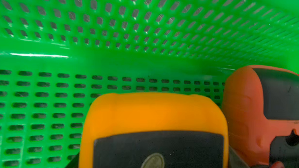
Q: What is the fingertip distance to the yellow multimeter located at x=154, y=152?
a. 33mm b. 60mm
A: a.
